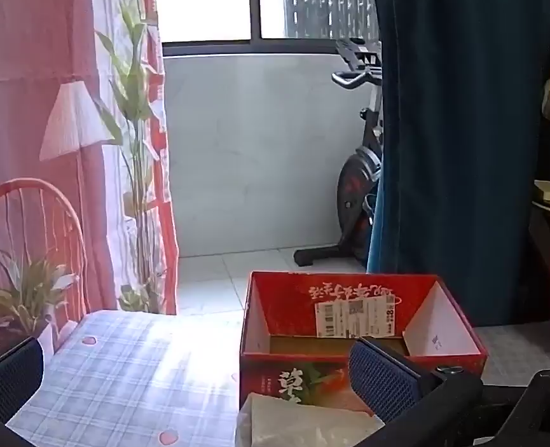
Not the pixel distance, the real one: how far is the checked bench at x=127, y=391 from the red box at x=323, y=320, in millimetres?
324 mm
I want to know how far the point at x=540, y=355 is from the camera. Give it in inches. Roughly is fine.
28 in
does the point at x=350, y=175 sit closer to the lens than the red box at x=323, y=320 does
no
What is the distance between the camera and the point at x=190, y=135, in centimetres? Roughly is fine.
221 cm
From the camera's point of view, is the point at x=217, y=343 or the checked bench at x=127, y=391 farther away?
the point at x=217, y=343
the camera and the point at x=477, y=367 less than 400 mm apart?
no
